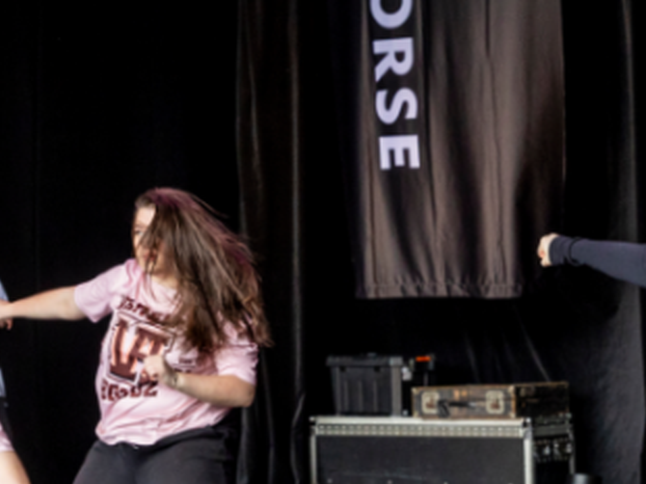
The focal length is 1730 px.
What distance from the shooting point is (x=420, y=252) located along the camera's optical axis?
9.43 meters

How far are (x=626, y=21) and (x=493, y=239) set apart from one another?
1347 mm

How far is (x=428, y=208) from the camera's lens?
941 cm

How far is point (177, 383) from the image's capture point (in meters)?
4.94

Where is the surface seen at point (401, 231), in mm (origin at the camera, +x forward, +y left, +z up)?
(9473, -429, 54)

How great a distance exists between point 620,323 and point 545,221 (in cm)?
98

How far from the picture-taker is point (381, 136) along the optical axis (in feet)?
31.4

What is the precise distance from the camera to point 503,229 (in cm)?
915

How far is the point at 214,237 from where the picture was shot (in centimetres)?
517

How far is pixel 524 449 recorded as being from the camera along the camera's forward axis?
9.01 m

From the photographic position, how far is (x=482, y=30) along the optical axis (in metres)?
9.27

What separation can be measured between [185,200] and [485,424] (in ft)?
14.0

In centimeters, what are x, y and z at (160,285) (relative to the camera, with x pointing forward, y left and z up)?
(528, 50, -13)

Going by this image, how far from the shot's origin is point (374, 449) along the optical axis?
31.3 ft

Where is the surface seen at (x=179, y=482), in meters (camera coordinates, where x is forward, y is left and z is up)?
(5.15, 0.43, -0.72)
